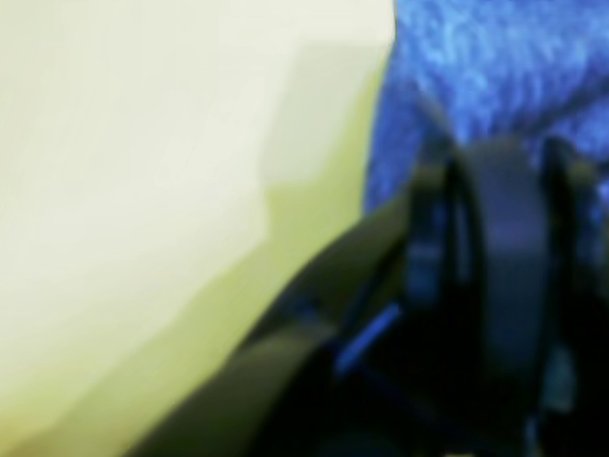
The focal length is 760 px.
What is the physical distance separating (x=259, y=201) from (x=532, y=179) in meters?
0.07

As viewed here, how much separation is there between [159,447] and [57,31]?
93mm

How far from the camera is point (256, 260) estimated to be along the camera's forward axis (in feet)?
0.48

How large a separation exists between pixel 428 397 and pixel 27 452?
79 mm

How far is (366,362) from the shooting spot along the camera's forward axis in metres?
0.09

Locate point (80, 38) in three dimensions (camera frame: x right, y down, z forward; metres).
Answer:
(-0.037, -0.033, 0.145)

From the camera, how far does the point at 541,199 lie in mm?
94

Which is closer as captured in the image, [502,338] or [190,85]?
[502,338]

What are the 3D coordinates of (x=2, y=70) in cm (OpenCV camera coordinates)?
(-4.8, -2.6, 14.4)

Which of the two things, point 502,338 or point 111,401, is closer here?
point 502,338

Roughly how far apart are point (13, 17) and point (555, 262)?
102mm

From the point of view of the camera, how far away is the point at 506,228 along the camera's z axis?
9.0cm

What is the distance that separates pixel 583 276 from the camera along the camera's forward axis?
3.54 inches

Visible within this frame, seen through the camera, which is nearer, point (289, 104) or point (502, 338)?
point (502, 338)

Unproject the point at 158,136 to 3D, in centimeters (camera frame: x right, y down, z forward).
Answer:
(-2.4, -1.6, 14.6)

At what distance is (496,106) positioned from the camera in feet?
0.45

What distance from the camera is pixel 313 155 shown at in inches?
5.84

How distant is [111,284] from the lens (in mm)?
146

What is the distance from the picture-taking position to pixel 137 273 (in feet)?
0.48
